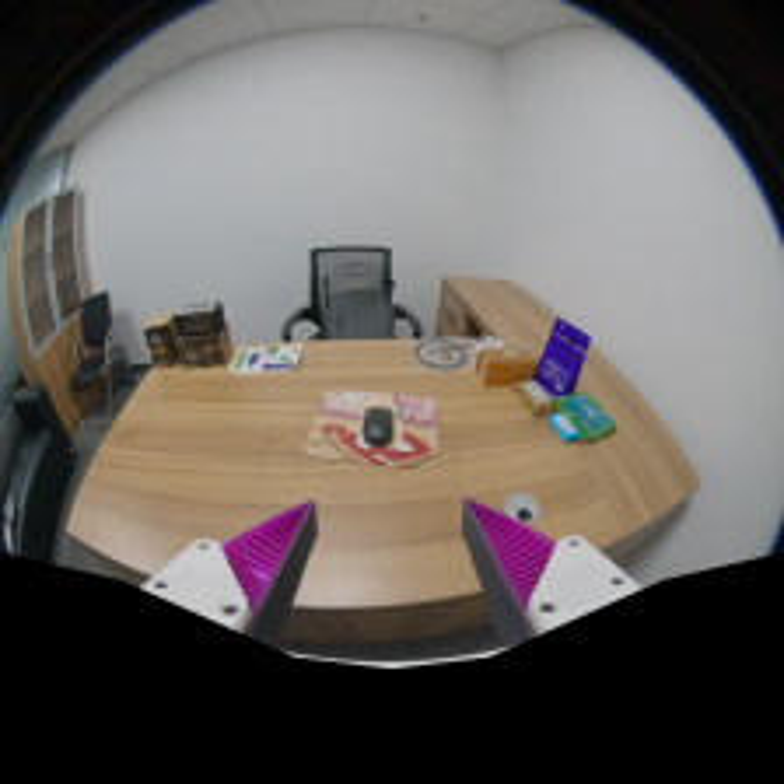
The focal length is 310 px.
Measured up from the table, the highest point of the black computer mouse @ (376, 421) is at 3 cm.
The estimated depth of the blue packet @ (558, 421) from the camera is 65 cm.
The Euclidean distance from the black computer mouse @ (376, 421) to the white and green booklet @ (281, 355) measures 40 cm.
